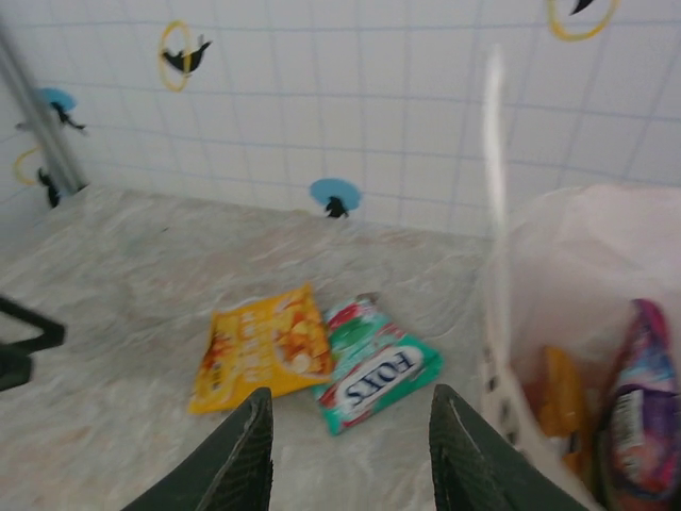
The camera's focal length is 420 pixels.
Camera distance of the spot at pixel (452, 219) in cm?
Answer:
The image puts the spot at pixel (452, 219) at a depth of 64.7cm.
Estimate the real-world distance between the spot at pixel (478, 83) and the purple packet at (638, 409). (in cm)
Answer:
As the crow flies, the spot at pixel (478, 83) to the purple packet at (638, 409) is 41.7cm.
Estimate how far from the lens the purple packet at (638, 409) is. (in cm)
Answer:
The estimated depth of the purple packet at (638, 409) from the camera is 22.0cm.
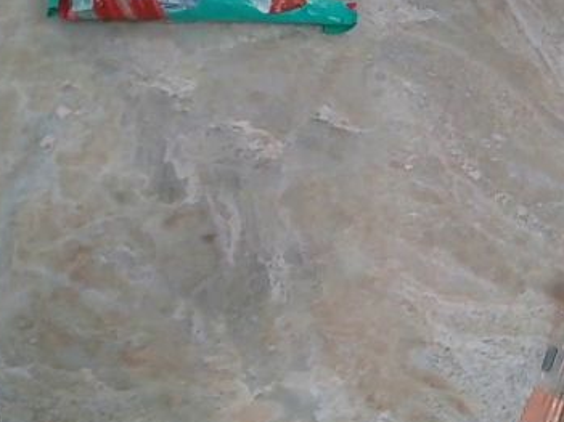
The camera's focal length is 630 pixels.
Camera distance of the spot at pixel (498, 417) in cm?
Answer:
The image puts the spot at pixel (498, 417) at a depth of 23.8cm.
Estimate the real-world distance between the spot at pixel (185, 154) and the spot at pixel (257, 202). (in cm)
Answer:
As the crow flies, the spot at pixel (185, 154) to the spot at pixel (257, 202) is 3.9cm.
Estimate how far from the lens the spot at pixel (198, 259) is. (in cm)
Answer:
The estimated depth of the spot at pixel (198, 259) from the camera is 25.5cm.
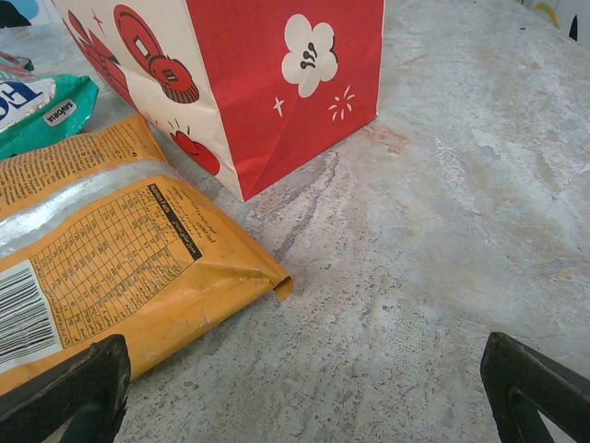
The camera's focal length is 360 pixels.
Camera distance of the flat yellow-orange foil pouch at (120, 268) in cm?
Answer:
The image puts the flat yellow-orange foil pouch at (120, 268) at a depth of 13.1cm.
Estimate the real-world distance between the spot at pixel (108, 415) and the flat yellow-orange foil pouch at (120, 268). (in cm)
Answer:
As the crow flies, the spot at pixel (108, 415) to the flat yellow-orange foil pouch at (120, 268) is 5.8cm.
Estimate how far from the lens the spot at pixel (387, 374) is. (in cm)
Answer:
The estimated depth of the spot at pixel (387, 374) from the camera is 12.6cm.
